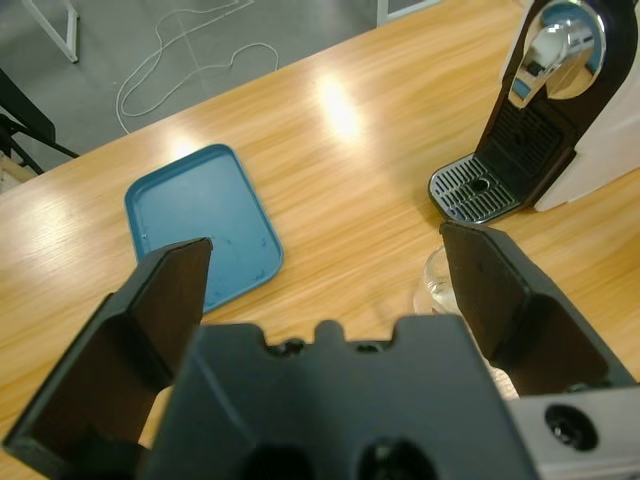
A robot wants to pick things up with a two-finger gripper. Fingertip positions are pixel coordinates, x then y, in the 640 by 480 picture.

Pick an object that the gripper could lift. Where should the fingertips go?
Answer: [[243, 193], [261, 184]]

